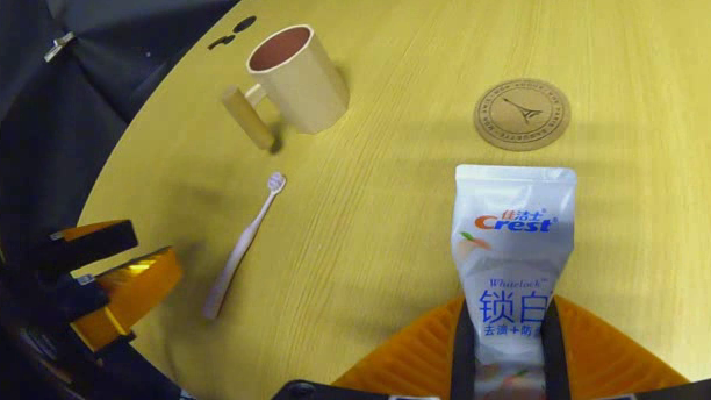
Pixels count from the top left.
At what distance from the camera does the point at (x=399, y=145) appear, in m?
Close to 0.355 m.
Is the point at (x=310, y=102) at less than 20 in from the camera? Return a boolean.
True
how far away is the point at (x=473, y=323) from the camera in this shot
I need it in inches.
Roughly 4.7 in.
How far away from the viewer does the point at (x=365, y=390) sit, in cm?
The camera is 9.2 cm from the point at (x=365, y=390).
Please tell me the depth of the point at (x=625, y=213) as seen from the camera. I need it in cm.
22.7 cm, roughly.
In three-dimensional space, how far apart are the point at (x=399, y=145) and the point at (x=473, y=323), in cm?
My estimate is 25.8 cm.
